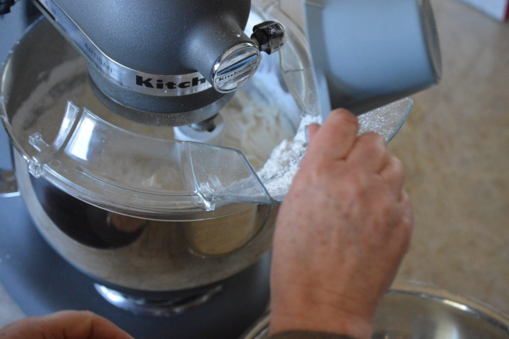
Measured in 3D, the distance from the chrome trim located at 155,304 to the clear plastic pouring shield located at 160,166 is 0.170 m.
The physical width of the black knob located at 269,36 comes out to 0.024 m.
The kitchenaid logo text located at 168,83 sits 0.560 m from the camera.
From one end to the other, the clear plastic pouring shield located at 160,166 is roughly 0.263 m.
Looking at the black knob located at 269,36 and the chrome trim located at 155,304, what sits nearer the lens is the black knob.
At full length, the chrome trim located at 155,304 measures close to 0.109 m.
